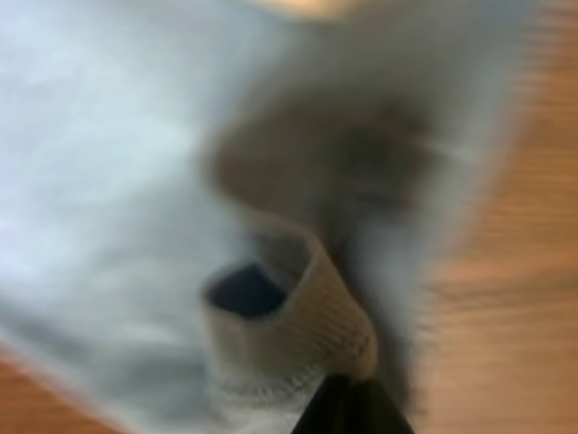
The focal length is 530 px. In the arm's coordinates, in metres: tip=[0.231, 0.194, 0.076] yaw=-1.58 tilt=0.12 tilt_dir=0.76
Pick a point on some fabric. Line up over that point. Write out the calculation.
Fabric: pixel (117, 135)
Where the gripper would land: (373, 236)
Offset right in the image ≈ -0.066 m
Offset up in the image ≈ 0.037 m
Image right, in the arm's axes = (cos(yaw), sin(yaw)) = (cos(-1.58), sin(-1.58)) = (-0.009, -1.000)
Image up, in the arm's axes = (-sin(yaw), cos(yaw)) = (1.000, -0.009)
Move = offset right × image right + offset up × image up = -0.066 × (-0.009, -1.000) + 0.037 × (1.000, -0.009) = (0.038, 0.066) m
Target = tip + move = (0.231, 0.194) + (0.038, 0.066) = (0.269, 0.260) m
Length of the move = √(0.038² + 0.066²) = 0.076 m
Lined up before moving (within 0.02 m)? 0.076 ≥ 0.02, so no
